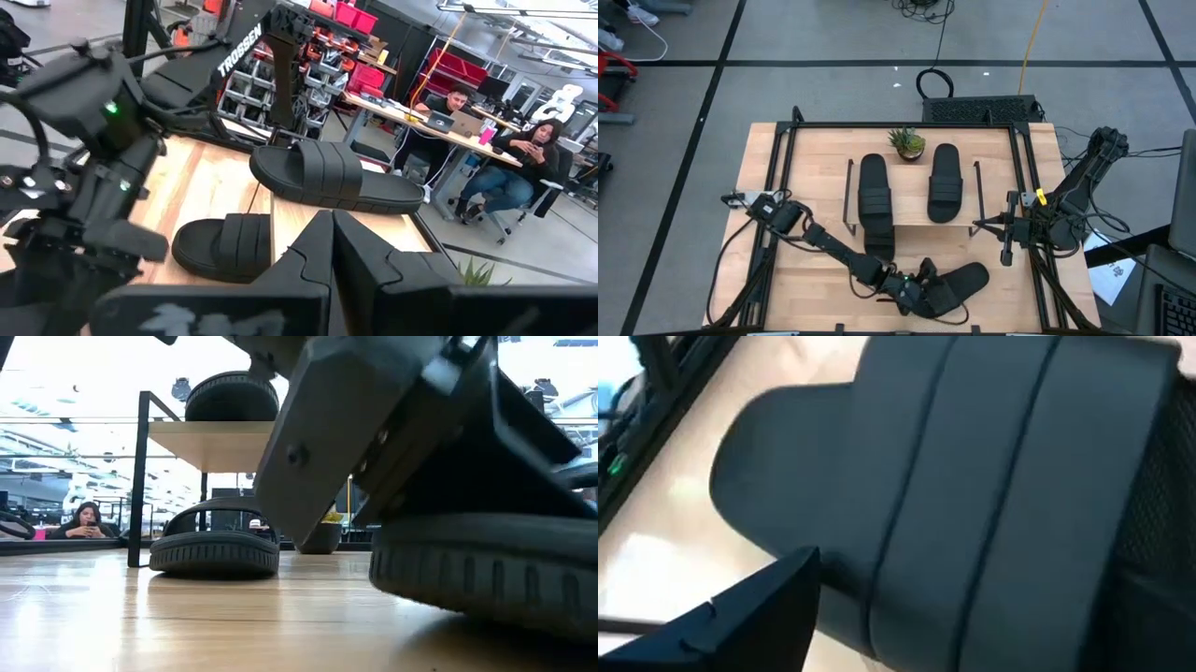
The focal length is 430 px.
Am I to the right of the slide at (1009, 482), meaning I should slide left? Yes or no?
no

How big a vertical shift, in the end effector's frame, aims the gripper at the slide at (1009, 482)?
To bring the jaws onto the slide at (1009, 482) vertically in the wrist view, the gripper should travel 2.7 cm up.

